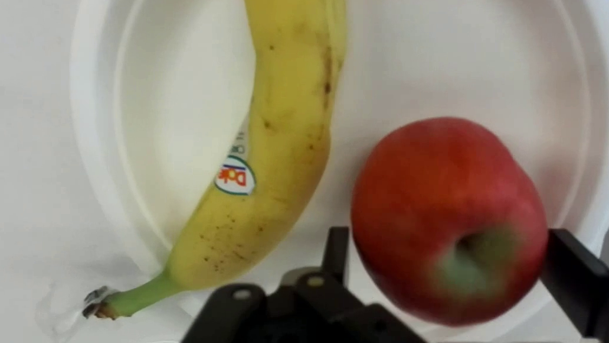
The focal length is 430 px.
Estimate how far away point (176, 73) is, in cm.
17.8
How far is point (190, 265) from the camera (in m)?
0.182
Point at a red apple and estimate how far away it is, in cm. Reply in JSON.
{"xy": [439, 173], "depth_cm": 13.6}
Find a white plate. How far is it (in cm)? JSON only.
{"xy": [457, 61], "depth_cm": 17.1}
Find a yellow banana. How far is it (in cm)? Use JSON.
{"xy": [292, 125], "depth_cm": 15.7}
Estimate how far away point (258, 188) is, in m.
0.169
